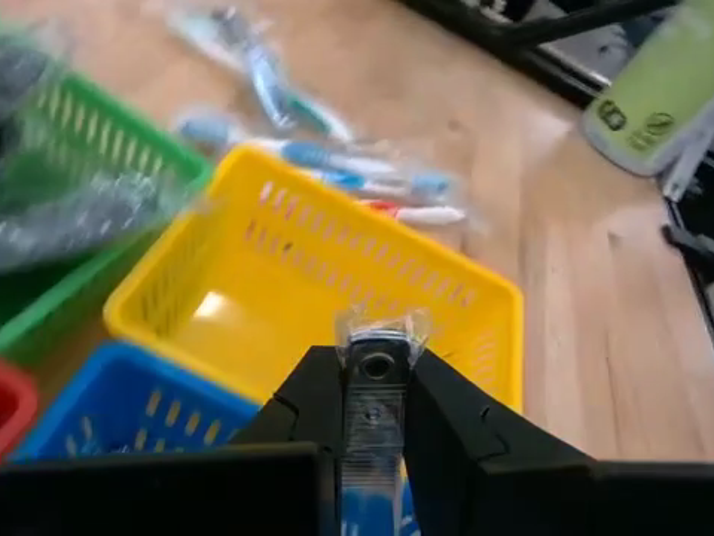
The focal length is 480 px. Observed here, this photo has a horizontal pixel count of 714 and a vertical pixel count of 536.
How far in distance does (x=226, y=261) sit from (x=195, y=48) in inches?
7.78

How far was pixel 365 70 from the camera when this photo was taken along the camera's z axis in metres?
0.44

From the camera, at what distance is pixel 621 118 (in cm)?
52.8

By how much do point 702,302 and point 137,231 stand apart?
47.1 cm

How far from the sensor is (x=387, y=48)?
0.49 m

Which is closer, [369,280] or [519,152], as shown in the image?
[369,280]

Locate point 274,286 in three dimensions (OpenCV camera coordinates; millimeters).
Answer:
(-43, 10, 245)

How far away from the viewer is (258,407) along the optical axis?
14.4cm

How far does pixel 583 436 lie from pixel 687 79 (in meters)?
0.39

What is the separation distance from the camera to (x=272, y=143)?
30.7 centimetres

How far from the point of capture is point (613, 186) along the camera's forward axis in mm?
510

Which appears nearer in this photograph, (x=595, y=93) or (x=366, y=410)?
(x=366, y=410)

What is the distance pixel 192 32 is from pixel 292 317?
0.826ft

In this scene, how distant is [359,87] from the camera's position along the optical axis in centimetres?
41.2

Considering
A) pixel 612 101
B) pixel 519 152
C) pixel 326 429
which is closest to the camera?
pixel 326 429

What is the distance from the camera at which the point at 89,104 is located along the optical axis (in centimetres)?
19.6

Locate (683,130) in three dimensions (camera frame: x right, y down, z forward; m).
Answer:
(0.331, -0.140, 0.509)

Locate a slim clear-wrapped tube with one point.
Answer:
[371,358]
